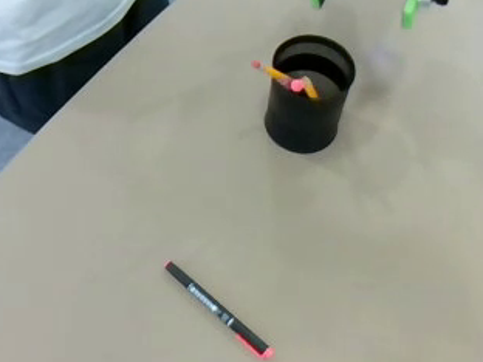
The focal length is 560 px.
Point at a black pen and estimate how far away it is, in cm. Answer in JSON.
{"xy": [243, 333], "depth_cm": 52.0}
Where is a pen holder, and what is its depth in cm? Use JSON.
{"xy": [302, 124], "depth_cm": 55.0}
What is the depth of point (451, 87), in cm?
62.2
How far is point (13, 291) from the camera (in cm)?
55.7
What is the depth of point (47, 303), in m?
0.551
